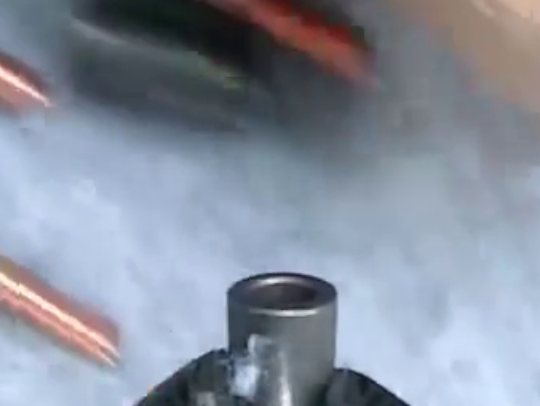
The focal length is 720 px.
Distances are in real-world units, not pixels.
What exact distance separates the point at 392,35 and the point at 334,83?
0.047ft

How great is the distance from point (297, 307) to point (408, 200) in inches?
1.91

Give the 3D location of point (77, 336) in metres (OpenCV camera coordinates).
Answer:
(-0.038, 0.027, 0.148)

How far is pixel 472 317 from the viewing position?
0.506ft

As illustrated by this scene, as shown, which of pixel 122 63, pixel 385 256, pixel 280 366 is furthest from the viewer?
pixel 385 256

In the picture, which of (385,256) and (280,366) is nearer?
(280,366)

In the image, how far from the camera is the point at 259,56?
5.62 inches

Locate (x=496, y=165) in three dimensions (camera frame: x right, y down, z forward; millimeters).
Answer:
(47, -8, 147)

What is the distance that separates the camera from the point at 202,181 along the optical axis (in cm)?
14.9

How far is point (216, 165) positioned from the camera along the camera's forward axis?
14.8cm

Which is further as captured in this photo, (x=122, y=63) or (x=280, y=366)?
(x=122, y=63)

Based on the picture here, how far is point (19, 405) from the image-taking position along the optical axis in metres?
0.16

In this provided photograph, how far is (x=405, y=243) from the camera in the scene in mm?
151

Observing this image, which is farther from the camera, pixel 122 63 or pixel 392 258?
pixel 392 258

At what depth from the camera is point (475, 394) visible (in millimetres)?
158

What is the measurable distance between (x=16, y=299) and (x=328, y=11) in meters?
0.08

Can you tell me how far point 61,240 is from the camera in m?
0.15

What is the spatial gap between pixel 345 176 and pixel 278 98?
21 mm

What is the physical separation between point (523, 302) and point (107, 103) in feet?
0.31

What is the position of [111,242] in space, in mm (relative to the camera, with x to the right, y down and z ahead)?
(-32, 8, 151)

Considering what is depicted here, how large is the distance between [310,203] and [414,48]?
0.04m

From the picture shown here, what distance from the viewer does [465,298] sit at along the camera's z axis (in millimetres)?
153

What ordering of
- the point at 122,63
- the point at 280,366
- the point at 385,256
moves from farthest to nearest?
the point at 385,256 → the point at 122,63 → the point at 280,366
